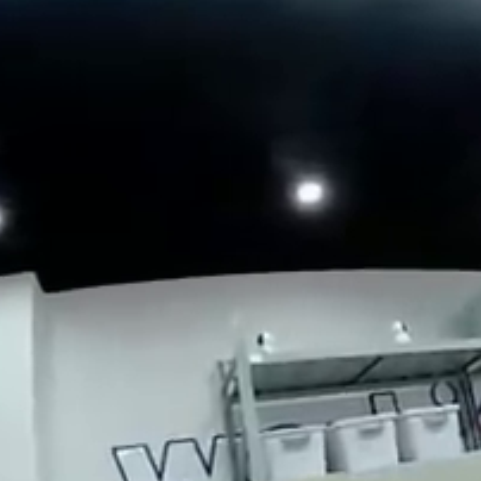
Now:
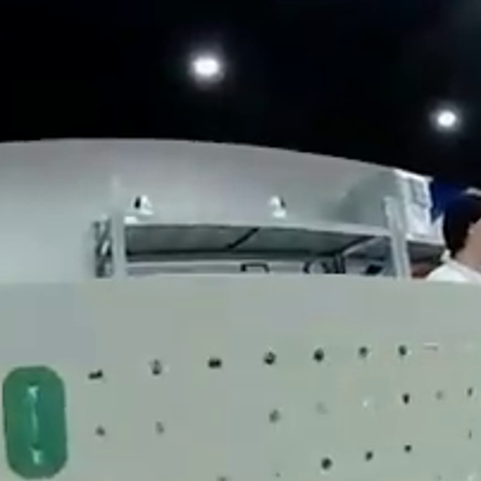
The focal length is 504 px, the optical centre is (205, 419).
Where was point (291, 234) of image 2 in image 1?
[416, 358]
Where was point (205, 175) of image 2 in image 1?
[323, 304]
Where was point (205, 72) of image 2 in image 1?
[307, 203]
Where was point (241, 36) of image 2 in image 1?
[337, 156]
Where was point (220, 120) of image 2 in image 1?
[329, 248]
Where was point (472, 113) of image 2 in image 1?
out of view
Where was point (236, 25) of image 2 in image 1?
[330, 144]
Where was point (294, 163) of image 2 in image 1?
[407, 281]
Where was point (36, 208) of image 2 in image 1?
[158, 349]
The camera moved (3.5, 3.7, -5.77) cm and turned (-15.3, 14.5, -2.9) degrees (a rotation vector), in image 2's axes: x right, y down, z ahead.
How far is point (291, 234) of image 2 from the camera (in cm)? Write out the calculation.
Match in image 1: (416, 358)
Lens distortion: too large to triangulate
Estimated depth ≈ 242.0 cm
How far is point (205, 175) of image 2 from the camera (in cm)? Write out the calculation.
Match in image 1: (323, 304)
Lens distortion: too large to triangulate
Estimated depth ≈ 276.9 cm
